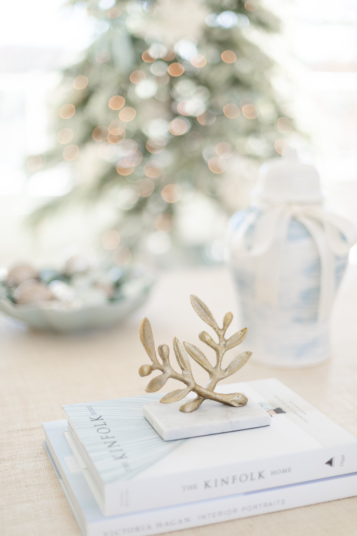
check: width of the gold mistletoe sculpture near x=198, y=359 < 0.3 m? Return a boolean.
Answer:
true
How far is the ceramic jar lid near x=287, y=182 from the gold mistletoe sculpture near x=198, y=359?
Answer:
0.413 m
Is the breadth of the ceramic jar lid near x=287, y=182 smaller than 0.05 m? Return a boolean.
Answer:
false
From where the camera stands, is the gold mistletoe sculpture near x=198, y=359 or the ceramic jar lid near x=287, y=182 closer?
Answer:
the gold mistletoe sculpture
